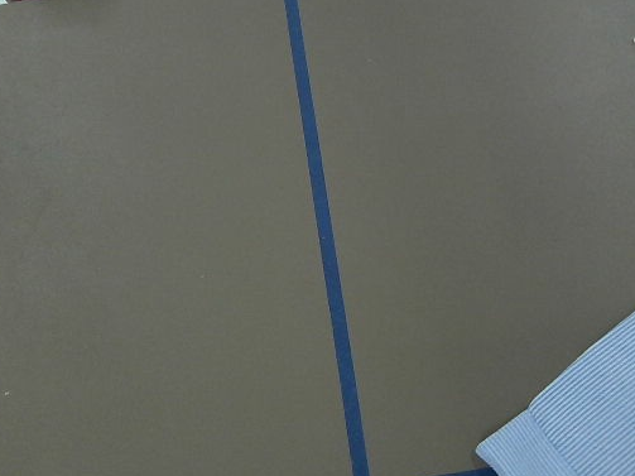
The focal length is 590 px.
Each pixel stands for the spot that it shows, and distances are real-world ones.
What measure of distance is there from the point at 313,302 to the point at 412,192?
10.3cm

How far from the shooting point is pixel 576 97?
41.9 centimetres

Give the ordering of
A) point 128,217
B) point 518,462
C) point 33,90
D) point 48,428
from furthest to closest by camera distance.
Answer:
point 33,90 > point 128,217 > point 48,428 > point 518,462

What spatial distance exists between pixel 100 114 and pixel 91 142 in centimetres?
2.3

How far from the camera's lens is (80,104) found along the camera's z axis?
17.75 inches

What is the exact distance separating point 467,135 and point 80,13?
31.9 centimetres

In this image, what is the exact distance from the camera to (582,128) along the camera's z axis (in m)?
0.412

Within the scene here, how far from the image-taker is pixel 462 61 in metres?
0.436

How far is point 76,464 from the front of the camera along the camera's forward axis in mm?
373

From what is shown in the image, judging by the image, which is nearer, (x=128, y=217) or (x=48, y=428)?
(x=48, y=428)

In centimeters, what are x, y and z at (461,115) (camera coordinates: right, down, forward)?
(10.4, -8.9, 42.3)

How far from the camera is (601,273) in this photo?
0.380 m

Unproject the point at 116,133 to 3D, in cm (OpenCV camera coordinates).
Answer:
(-14.8, -7.7, 44.1)

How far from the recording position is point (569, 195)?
1.306 feet

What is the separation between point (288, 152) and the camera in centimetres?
42.5

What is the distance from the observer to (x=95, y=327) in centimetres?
39.9

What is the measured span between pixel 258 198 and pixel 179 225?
0.057 m

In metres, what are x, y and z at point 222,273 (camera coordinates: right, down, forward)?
(-0.064, 0.024, 0.402)

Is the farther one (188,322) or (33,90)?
(33,90)

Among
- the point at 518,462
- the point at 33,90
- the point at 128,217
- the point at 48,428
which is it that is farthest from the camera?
the point at 33,90

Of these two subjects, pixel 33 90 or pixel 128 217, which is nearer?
pixel 128 217

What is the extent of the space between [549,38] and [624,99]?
71 millimetres

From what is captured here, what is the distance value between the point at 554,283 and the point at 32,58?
0.423m
